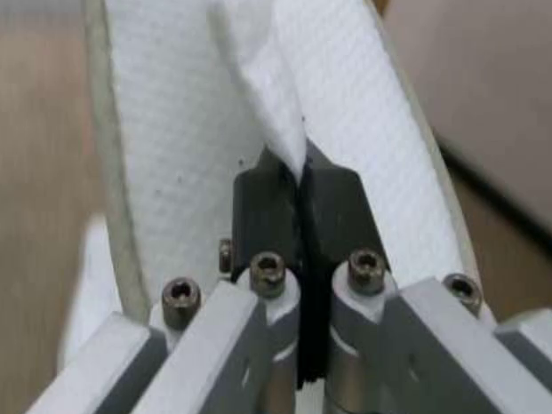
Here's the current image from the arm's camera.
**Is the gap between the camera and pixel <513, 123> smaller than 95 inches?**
Yep

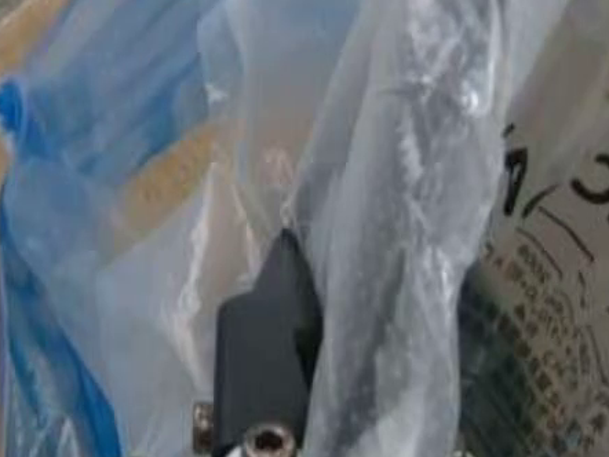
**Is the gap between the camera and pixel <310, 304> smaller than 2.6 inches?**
Nope

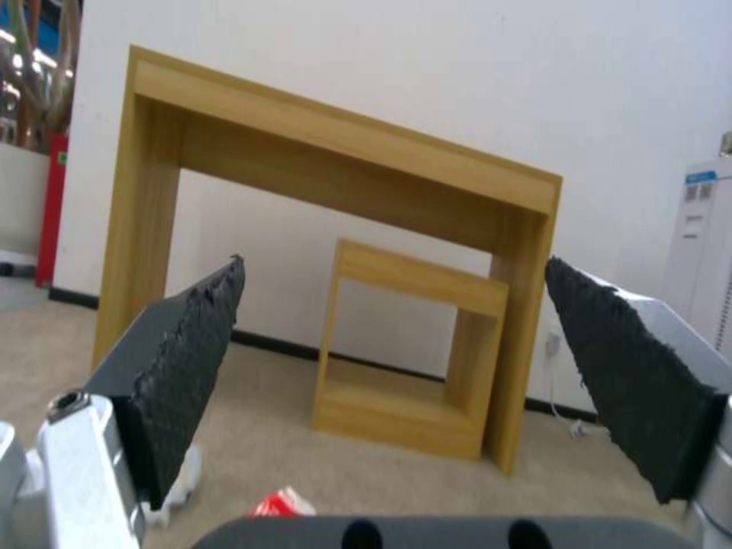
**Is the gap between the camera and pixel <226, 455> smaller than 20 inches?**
Nope

